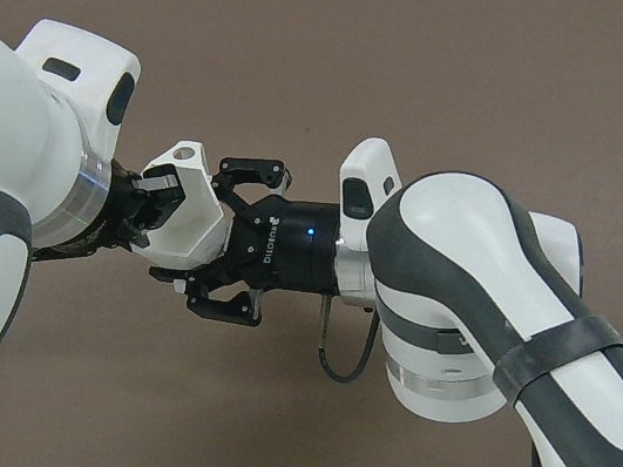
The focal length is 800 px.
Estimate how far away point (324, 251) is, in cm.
62.3
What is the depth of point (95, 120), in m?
0.446
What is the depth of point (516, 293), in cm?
43.6
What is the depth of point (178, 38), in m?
0.880
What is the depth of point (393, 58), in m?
0.879
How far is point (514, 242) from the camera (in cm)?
45.8
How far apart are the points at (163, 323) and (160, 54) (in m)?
0.297
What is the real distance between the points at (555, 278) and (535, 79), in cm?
51.3
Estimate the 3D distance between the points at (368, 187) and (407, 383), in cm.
14.8
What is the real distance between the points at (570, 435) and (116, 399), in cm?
56.3
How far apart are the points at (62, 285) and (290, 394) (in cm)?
26.9
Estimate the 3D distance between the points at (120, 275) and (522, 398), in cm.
54.6
